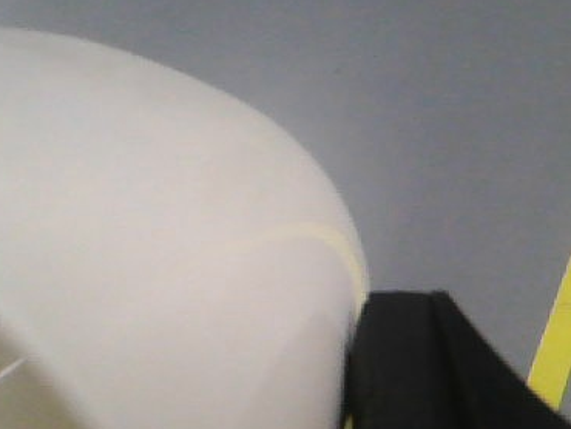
Question: Camera-to-white bin near (141,230) range, in m?
Answer: 0.09 m

Question: quick check: point (530,39) or point (192,135) closer to cam?
Answer: Point (192,135)

Question: Give the depth of point (306,111) relative to the camera. Give it in m.
Answer: 1.62 m

Question: Of the two, point (47,43) and point (292,53), which one is farther back?
Answer: Point (292,53)

Question: Calculate the distance from the white bin near (141,230) to point (292,53). Give it in m.
Answer: 1.69 m

Question: Less than 3 m between the lens and point (222,50)? Answer yes or no.
Answer: Yes

Question: how far away is point (355,128) from the camera in this shot
Give it in m.
Answer: 1.58 m

Question: In the actual world, point (306,111) is how far from point (355,128), in m?
Answer: 0.12 m

